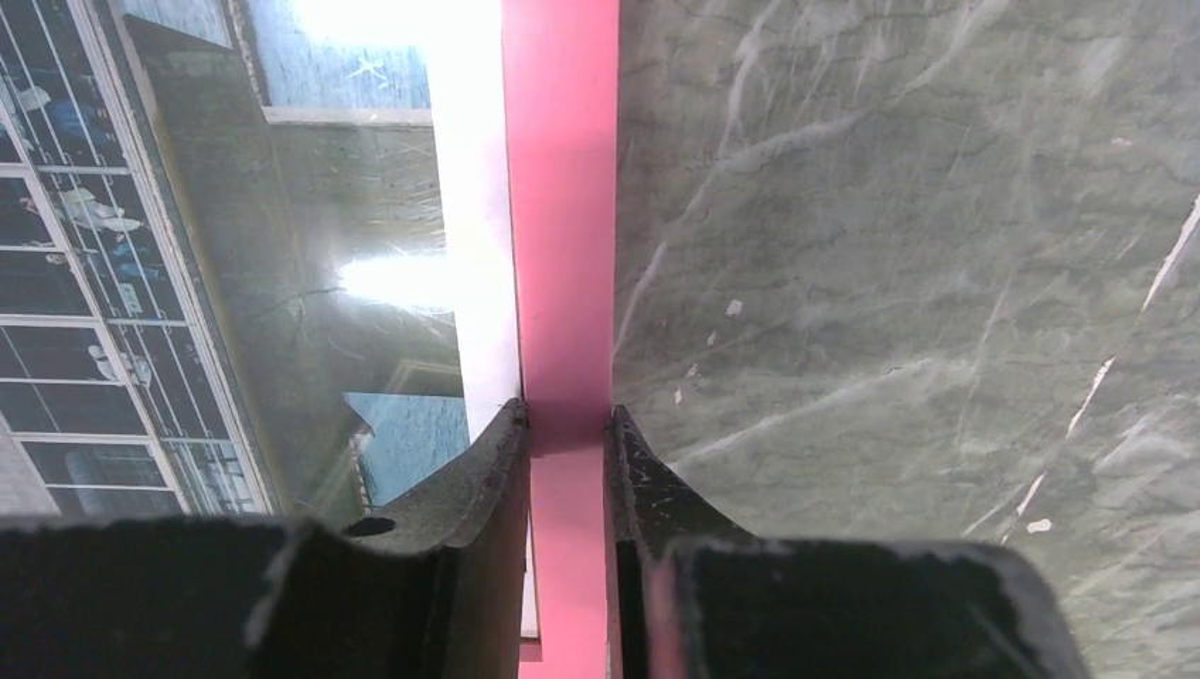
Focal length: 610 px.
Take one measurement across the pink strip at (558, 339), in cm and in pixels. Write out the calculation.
Real span ≈ 1.9 cm
Edge pixels: (520, 339), (610, 339)
Span in the image = 610 - 520 = 90 px
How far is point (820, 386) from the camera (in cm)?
16.2
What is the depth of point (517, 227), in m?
0.119
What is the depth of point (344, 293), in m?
0.138
